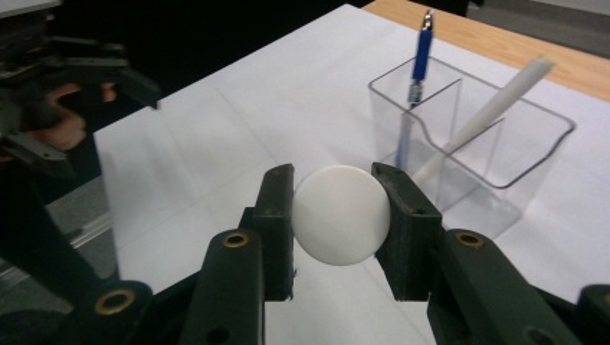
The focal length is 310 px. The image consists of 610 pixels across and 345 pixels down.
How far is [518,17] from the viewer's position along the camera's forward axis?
4.817ft

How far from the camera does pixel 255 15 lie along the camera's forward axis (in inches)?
31.45

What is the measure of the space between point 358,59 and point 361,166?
0.206 meters

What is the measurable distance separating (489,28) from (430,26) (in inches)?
11.89

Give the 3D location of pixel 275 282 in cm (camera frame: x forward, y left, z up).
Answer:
(7.8, 0.7, -2.7)

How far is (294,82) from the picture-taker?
460 millimetres

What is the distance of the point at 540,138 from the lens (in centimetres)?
20.9

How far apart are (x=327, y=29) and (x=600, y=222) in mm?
454

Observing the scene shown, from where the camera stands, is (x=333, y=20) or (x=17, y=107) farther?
(x=333, y=20)

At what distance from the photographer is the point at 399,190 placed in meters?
0.089

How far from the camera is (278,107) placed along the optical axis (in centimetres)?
43.2

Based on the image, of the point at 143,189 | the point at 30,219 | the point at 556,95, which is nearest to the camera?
the point at 556,95

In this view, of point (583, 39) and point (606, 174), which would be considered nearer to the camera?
point (606, 174)

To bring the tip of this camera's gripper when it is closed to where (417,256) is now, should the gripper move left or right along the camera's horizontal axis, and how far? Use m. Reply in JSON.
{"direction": "right", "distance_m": 0.019}

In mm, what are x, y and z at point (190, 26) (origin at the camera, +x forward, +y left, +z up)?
(745, 271, 352)

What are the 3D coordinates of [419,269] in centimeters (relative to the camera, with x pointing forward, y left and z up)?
(7.7, -2.9, -2.4)

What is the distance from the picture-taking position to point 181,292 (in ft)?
0.218

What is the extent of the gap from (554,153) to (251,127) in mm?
322

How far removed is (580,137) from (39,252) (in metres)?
0.683

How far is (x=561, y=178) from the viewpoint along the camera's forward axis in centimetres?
27.1

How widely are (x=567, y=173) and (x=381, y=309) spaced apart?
20.5cm

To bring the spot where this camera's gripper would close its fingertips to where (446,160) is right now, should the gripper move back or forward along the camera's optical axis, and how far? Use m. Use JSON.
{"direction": "forward", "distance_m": 0.101}

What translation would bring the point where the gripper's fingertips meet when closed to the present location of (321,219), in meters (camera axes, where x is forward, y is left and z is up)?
(-0.025, 0.004, -0.005)

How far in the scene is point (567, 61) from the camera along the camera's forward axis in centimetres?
38.7

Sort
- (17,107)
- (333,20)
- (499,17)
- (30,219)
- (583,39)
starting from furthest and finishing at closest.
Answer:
(499,17), (583,39), (333,20), (30,219), (17,107)

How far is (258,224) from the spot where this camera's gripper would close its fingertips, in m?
0.042

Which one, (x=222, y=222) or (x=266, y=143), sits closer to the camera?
(x=222, y=222)
